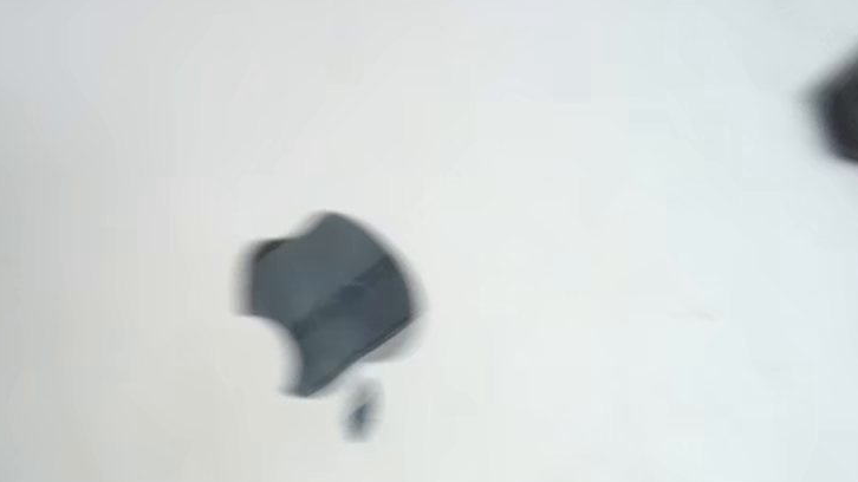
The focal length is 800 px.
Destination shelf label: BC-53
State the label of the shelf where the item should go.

The item should go to the shelf labelled BC-53.

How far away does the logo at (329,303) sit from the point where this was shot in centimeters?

15.1 centimetres

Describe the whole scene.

A blurry close-up shows a pale, nearly white surface with a dark grey apple-shaped logo, turned nearly upside down. A dark, out-of-focus object is partly visible at the right edge.

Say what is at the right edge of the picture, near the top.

It is a blurry black object, only partly in view and too unclear to identify.

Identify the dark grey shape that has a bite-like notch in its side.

It is an Apple logo.

